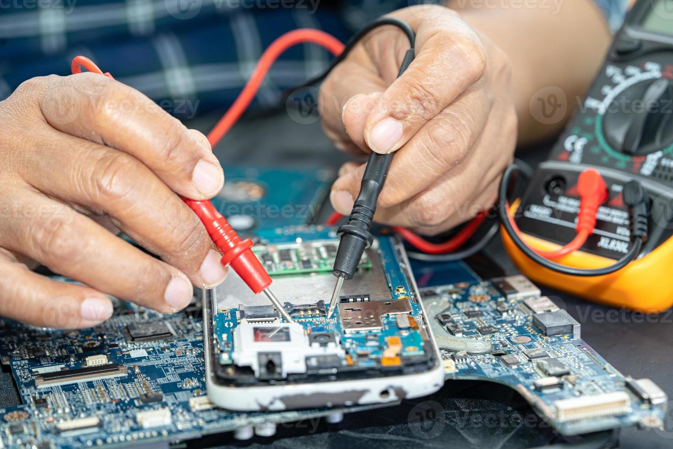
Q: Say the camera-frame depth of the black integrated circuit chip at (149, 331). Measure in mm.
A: ~326 mm
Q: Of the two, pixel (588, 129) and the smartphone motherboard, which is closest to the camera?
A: the smartphone motherboard
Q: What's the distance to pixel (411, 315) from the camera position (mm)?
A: ~311 mm
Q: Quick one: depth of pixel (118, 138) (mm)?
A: ~290 mm
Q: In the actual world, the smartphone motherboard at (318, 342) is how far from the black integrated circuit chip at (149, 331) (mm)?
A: ~68 mm
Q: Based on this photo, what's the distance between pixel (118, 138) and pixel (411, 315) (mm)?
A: ~106 mm
